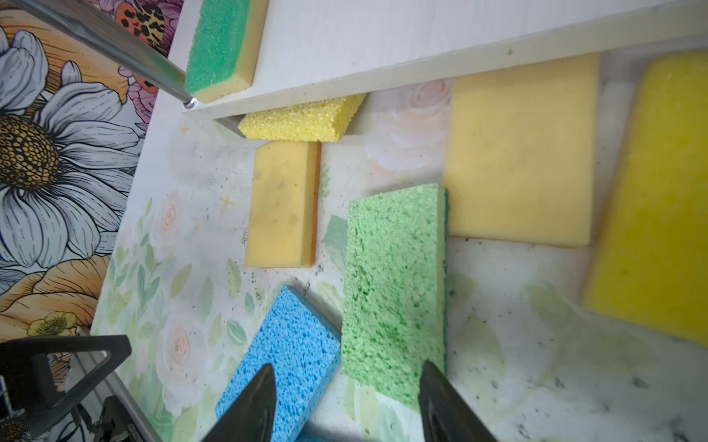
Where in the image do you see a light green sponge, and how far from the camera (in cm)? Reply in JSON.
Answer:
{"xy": [395, 286], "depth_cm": 15.0}

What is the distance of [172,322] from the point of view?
319 mm

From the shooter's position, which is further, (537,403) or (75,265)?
(75,265)

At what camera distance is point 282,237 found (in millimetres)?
213

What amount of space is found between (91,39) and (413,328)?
0.981ft

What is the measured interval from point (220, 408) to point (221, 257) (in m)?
0.143

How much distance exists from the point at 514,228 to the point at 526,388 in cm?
8.0

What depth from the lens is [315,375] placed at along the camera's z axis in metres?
0.175

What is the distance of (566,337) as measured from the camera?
0.128 metres

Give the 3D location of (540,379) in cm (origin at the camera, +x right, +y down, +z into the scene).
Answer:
(10.2, 7.2, 13.0)

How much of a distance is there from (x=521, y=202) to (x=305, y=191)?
0.151 meters

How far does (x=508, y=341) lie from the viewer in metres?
0.139

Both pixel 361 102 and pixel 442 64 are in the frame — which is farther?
pixel 361 102

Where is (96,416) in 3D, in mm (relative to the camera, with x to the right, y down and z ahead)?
(-375, 255, 369)

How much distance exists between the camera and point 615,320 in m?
0.121

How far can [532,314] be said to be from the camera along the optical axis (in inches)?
5.36

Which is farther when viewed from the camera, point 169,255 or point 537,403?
point 169,255

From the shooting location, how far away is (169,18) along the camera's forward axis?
0.516m
